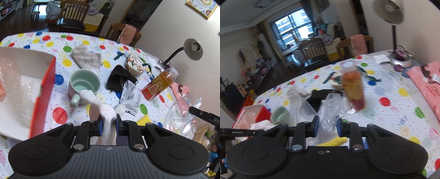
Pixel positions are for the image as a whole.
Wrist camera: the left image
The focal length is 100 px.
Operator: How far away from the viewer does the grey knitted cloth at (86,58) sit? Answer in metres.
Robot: 0.373 m.
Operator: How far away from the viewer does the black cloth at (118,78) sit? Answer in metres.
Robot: 0.405 m.
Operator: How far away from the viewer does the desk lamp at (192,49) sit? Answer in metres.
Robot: 0.440 m.
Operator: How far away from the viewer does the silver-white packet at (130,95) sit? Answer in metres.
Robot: 0.377 m.
